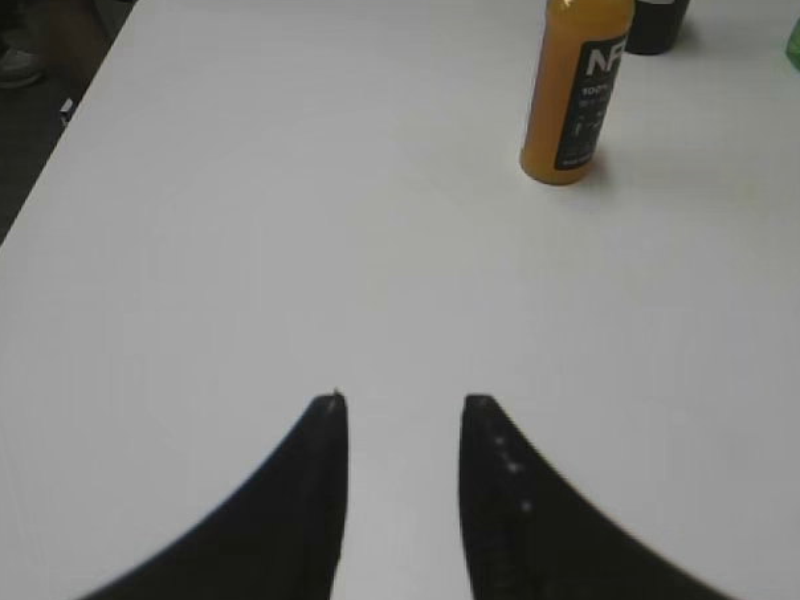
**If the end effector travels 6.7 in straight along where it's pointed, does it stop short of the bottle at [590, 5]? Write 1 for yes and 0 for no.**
1

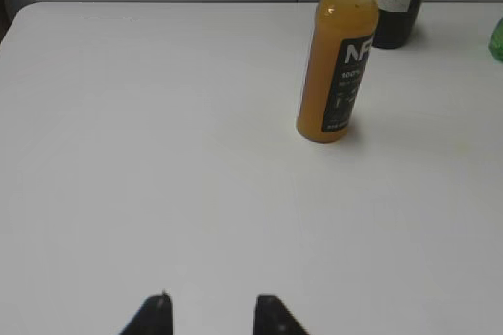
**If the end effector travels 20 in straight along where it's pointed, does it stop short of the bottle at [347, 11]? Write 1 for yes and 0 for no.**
0

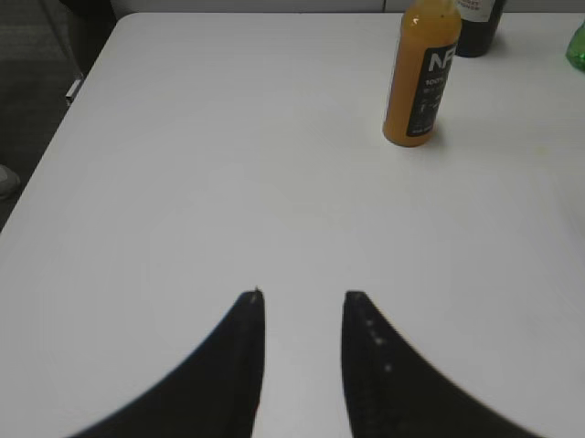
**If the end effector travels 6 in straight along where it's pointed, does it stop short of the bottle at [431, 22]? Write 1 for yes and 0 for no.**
1

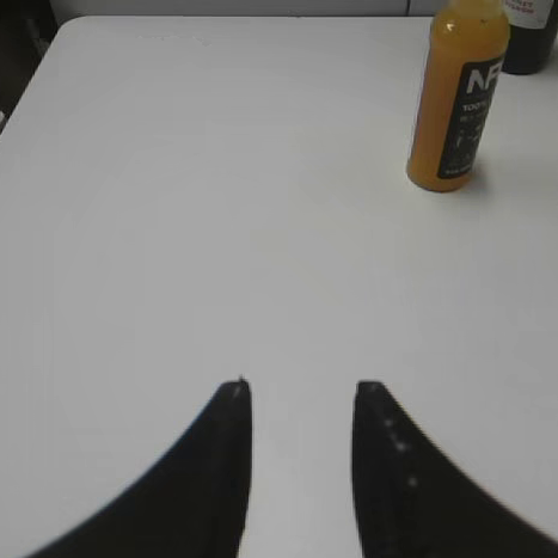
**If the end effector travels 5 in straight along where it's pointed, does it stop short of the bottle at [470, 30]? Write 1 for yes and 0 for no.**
1

